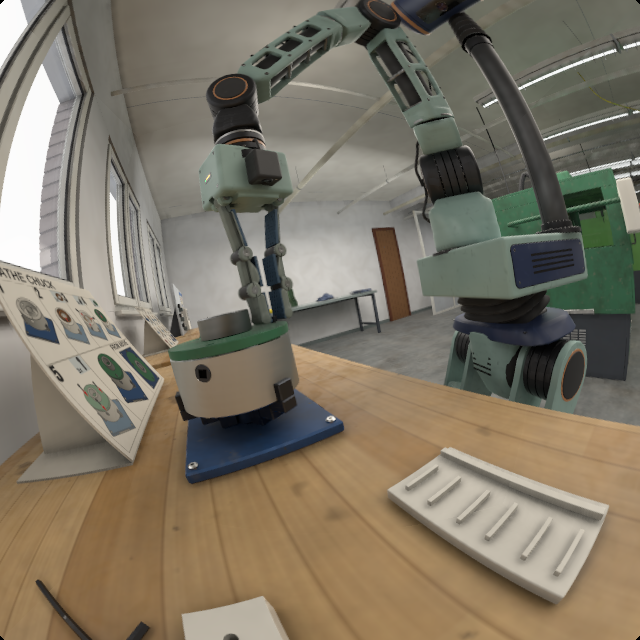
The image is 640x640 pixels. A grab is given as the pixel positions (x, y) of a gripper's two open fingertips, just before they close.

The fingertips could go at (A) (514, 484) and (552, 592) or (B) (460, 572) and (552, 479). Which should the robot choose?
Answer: B

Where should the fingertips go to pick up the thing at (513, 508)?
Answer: [[443, 562], [529, 471]]

